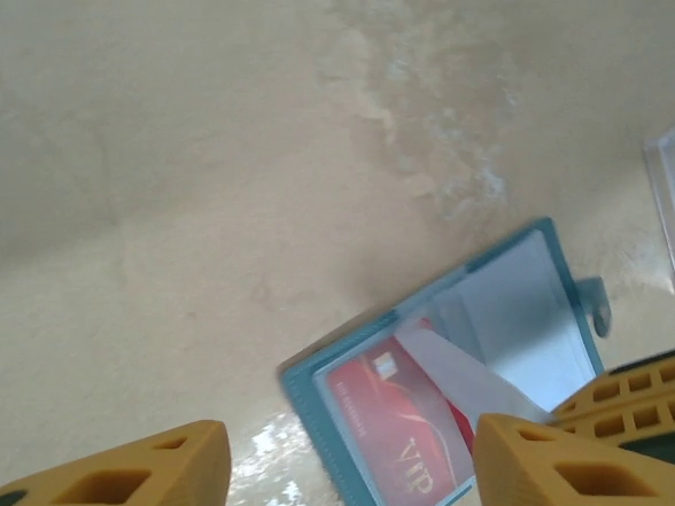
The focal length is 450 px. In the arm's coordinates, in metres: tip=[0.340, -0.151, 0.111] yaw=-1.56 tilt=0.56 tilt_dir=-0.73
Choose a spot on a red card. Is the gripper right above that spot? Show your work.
Red card: at (401, 430)
Where the gripper would land: (256, 345)
Gap right in the picture ~ 0.069 m
Gap up in the picture ~ -0.047 m
Picture right, in the arm's axes = (cos(yaw), sin(yaw)) = (cos(-1.56), sin(-1.56)) = (0.011, -1.000)
Picture up, in the arm's axes = (-sin(yaw), cos(yaw)) = (1.000, 0.011)
Move = gap right * picture right + gap up * picture up = 0.069 * (0.011, -1.000) + (-0.047) * (1.000, 0.011) = (-0.046, -0.070) m
New position = tip + move = (0.340, -0.151) + (-0.046, -0.070) = (0.294, -0.221) m
Length of the move = sqrt((-0.046)**2 + (-0.070)**2) = 0.084 m
Lined up (within 0.02 m)? 0.084 >= 0.02, so no
